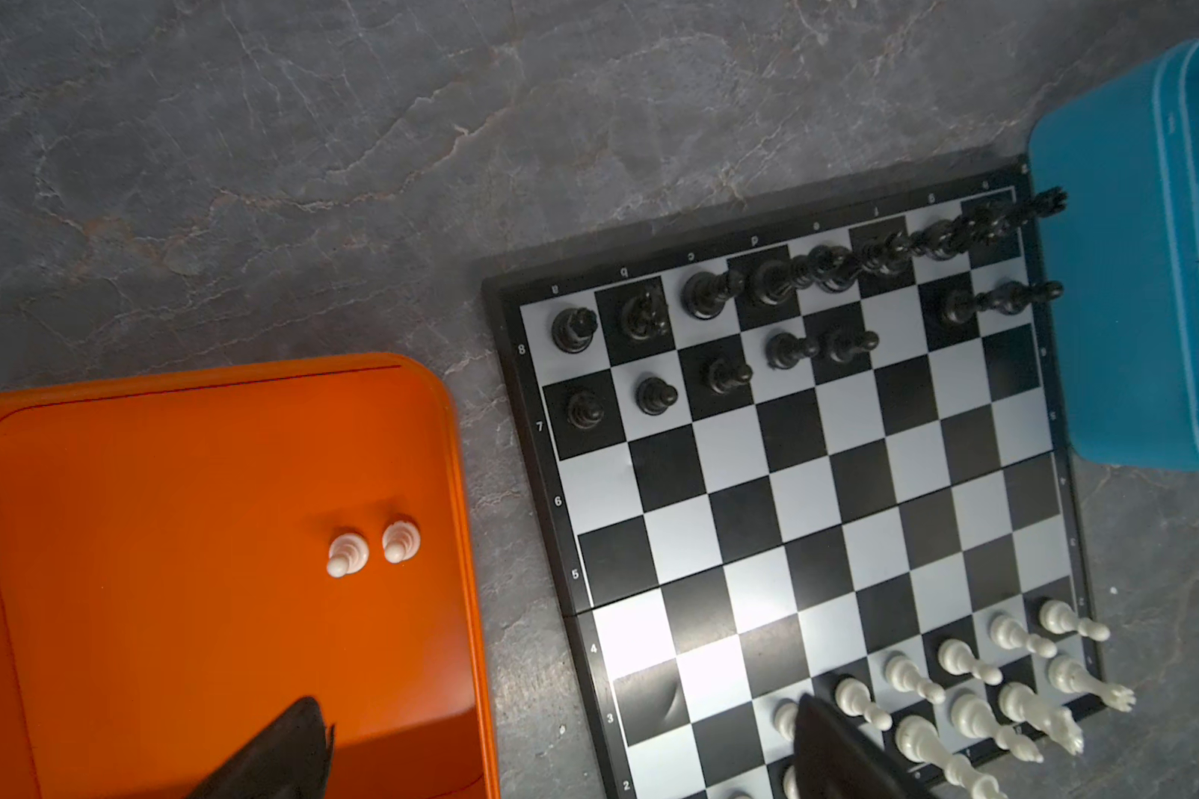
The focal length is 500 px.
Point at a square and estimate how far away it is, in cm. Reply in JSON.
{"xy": [863, 465], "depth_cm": 24.2}
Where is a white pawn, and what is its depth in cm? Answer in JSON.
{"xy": [1068, 673], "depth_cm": 25.8}
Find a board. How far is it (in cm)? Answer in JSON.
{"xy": [814, 524], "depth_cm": 23.9}
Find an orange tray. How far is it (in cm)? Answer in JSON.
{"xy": [101, 608], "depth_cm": 20.3}
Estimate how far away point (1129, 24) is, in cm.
27.4
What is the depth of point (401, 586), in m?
0.221
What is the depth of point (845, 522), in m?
0.241
